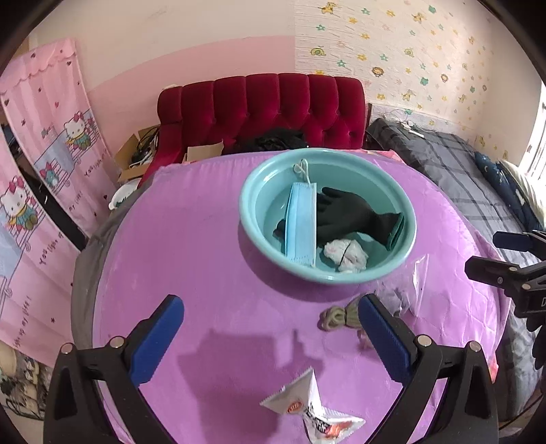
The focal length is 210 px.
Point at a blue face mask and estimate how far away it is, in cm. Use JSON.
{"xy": [300, 233], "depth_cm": 32.1}
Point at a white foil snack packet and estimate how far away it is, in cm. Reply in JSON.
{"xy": [300, 404], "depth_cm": 17.6}
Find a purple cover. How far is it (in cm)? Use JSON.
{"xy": [249, 333], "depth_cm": 27.1}
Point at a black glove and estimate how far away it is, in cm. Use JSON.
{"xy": [344, 213], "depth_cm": 30.8}
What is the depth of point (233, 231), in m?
0.378
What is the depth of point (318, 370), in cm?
23.5
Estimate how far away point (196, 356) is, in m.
0.249
